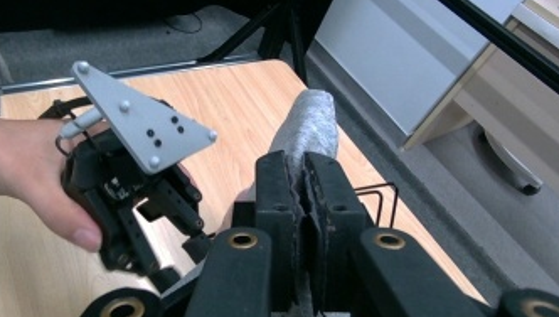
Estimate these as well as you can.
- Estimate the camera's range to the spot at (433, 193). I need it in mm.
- 1574 millimetres or so.
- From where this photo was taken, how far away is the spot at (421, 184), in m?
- Approximately 1.586 metres.
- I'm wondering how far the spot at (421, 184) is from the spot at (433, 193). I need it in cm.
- About 5.8 centimetres apart.
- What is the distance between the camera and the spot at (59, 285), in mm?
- About 378 millimetres from the camera.
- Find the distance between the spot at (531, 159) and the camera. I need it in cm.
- Maybe 131.9 centimetres.
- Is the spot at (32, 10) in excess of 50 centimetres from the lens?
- Yes.
